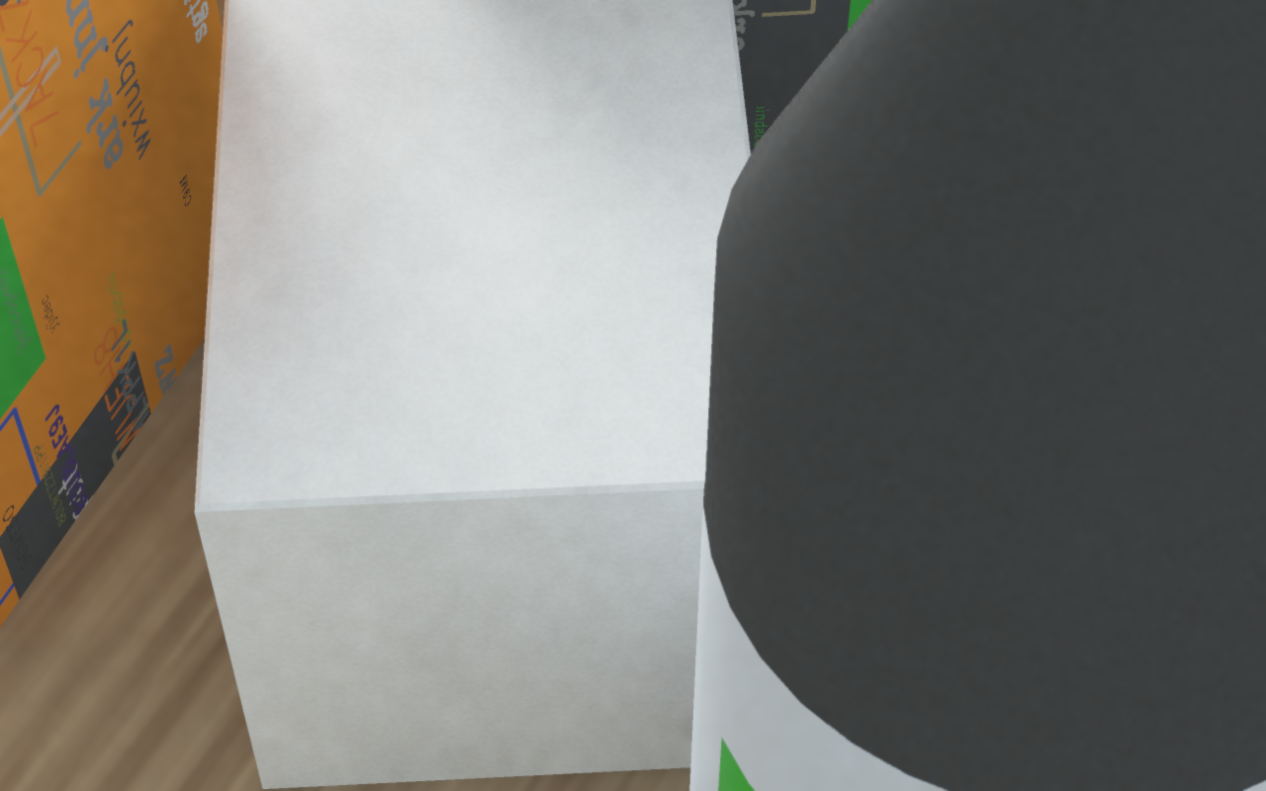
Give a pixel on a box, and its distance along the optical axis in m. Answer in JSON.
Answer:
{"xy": [464, 379], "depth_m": 0.357}

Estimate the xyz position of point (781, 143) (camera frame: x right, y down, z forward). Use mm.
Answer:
(14, -23, 229)

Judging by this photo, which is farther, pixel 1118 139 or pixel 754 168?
pixel 754 168

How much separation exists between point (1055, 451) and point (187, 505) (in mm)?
266

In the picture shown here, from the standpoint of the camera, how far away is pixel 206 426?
352 mm

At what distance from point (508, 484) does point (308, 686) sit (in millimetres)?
60

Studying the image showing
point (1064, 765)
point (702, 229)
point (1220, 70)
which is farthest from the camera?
point (702, 229)

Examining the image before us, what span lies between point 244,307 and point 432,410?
0.035 metres

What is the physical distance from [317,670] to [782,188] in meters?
0.179

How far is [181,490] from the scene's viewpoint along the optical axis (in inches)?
17.57

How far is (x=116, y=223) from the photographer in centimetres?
41.8

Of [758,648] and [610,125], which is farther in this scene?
[610,125]

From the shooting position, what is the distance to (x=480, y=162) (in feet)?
1.255

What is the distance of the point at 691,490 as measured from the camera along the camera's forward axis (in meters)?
0.347

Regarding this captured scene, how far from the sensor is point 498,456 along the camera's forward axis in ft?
1.144

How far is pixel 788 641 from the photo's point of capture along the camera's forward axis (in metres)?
0.243

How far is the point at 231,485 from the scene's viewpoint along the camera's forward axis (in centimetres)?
34.5

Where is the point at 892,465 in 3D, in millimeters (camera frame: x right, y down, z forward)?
(23, 6, 213)
